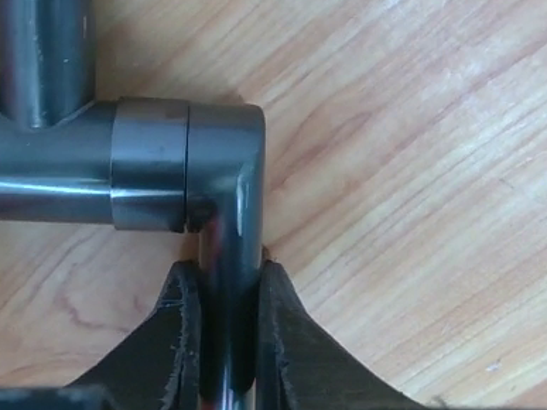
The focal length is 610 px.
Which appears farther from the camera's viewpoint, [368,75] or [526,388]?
[526,388]

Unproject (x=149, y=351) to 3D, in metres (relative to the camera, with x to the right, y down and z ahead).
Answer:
(-0.018, 0.022, 0.089)

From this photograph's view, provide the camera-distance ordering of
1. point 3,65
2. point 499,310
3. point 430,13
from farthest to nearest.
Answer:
point 499,310 > point 430,13 > point 3,65

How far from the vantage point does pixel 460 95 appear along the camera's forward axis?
0.458ft

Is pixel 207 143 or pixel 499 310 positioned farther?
pixel 499 310

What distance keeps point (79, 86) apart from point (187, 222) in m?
0.033

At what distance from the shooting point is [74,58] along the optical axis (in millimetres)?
112

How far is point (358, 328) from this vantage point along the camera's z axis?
160 millimetres

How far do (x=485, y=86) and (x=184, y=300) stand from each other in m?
0.082

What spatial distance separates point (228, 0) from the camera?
128mm

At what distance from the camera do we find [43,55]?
109 millimetres

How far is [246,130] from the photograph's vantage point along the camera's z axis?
0.387ft

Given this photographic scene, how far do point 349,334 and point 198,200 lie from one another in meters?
0.065

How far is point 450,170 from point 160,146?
0.231ft

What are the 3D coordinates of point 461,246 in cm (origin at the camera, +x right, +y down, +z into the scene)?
(4.6, 1.0, 15.4)

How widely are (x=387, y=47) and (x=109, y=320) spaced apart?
94 millimetres

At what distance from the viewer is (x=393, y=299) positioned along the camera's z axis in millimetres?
157

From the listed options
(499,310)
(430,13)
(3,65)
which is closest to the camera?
(3,65)

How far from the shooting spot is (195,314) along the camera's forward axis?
108mm

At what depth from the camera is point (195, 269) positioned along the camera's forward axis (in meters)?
0.130

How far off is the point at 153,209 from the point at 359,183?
5.2cm

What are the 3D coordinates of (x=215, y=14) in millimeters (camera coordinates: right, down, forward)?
(-13, -40, 129)
